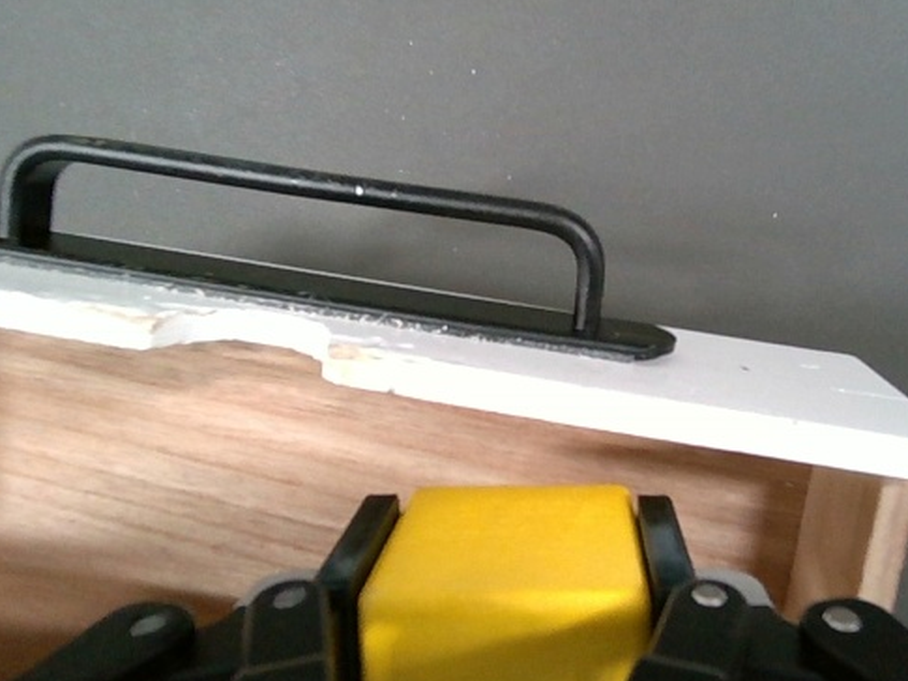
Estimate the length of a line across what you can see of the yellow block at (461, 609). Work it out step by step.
True size ≈ 4.7 cm
Opposite edges: (360, 609), (648, 609)
Size in the image = 648 − 360 = 288 px
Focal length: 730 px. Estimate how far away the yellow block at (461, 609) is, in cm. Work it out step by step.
Depth = focal length × true size / size in the image = 730 × 4.7 / 288 = 11.9 cm
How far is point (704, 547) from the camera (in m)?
0.225
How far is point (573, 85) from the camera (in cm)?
32.6
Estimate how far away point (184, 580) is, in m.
0.243
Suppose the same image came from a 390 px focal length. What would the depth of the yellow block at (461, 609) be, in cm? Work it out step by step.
Depth = focal length × true size / size in the image = 390 × 4.7 / 288 = 6.4 cm
